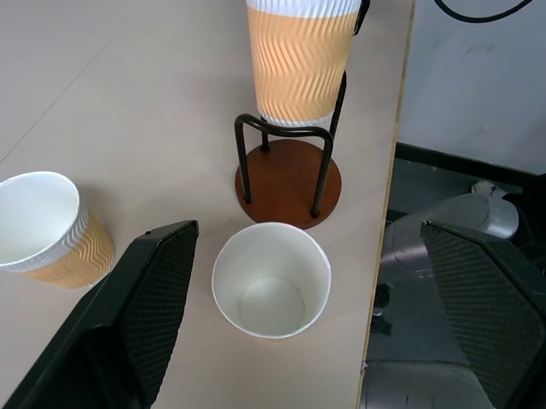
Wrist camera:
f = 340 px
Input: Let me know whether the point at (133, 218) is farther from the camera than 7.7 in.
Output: yes
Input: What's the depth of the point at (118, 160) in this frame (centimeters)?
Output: 35.6 cm
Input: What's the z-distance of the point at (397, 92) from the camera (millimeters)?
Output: 403 mm
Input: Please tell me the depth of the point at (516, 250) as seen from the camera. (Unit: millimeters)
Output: 75 mm
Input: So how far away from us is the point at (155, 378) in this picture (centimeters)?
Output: 7.2 cm
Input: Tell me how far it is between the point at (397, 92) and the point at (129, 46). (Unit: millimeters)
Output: 356 mm
